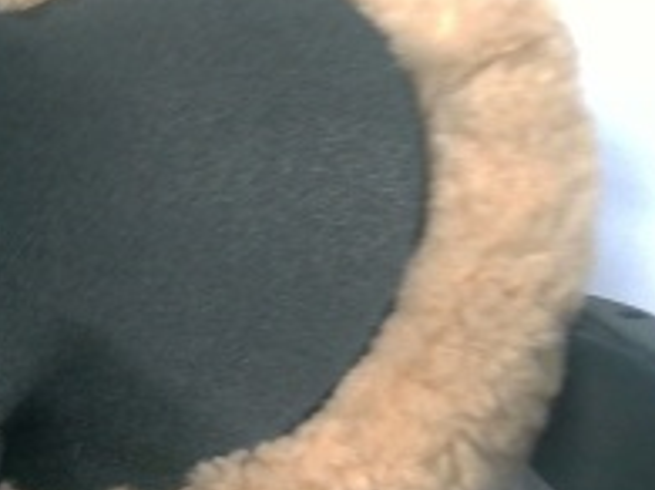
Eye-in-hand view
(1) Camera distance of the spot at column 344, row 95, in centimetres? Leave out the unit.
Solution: 10.7
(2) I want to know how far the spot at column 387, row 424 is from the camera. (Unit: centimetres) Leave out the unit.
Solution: 8.8
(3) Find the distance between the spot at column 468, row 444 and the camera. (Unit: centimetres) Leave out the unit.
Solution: 8.7
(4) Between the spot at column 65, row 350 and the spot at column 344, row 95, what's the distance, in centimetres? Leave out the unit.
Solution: 5.4
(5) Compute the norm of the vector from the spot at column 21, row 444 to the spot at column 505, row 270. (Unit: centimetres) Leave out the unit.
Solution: 6.4
